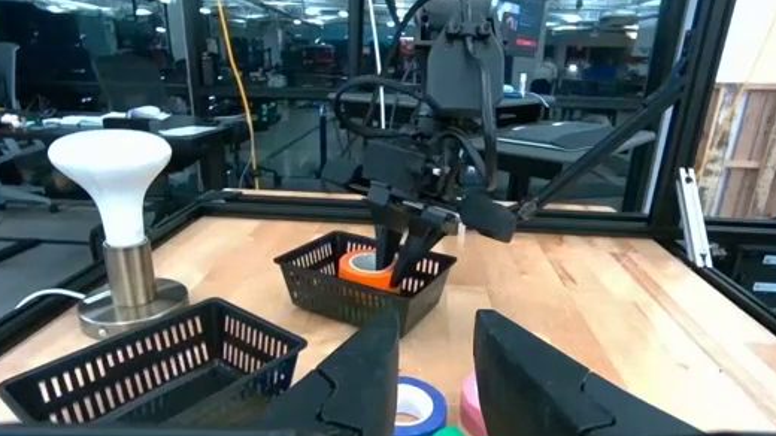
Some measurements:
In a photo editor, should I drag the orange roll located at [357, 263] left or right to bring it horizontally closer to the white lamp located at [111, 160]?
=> left
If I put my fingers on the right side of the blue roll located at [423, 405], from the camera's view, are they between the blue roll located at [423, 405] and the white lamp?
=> no
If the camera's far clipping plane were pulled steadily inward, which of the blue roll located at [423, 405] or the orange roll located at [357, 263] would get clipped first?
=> the orange roll
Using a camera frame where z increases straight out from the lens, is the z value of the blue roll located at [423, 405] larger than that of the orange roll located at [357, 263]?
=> no
